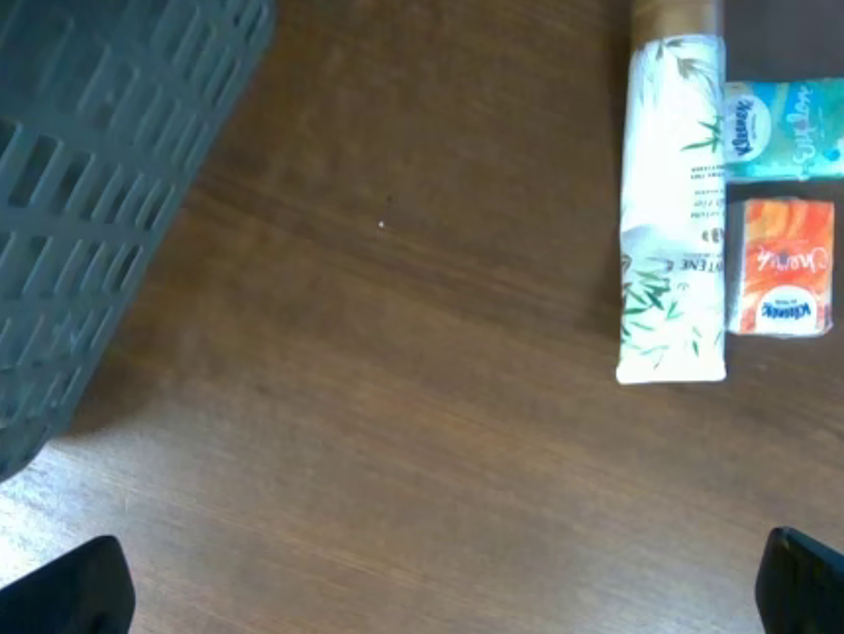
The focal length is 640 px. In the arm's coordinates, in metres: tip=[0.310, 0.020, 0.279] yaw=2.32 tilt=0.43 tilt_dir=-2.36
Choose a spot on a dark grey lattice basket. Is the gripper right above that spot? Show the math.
Dark grey lattice basket: at (26, 105)
Spot straight below the gripper: (455, 387)
Gap right in the picture ≈ -0.135 m
Gap up in the picture ≈ 0.105 m
Picture right, in the arm's axes = (cos(yaw), sin(yaw)) = (cos(2.32), sin(2.32)) = (-0.681, 0.732)
Picture up, in the arm's axes = (-sin(yaw), cos(yaw)) = (-0.732, -0.681)
Move = gap right · picture right + gap up · picture up = -0.135 · (-0.681, 0.732) + 0.105 · (-0.732, -0.681) = (0.015, -0.170) m
New position = tip + move = (0.310, 0.020) + (0.015, -0.170) = (0.325, -0.150) m
Distance to move = √(0.015² + (-0.170)²) = 0.171 m
Lined up (within 0.02 m)? 0.171 ≥ 0.02, so no
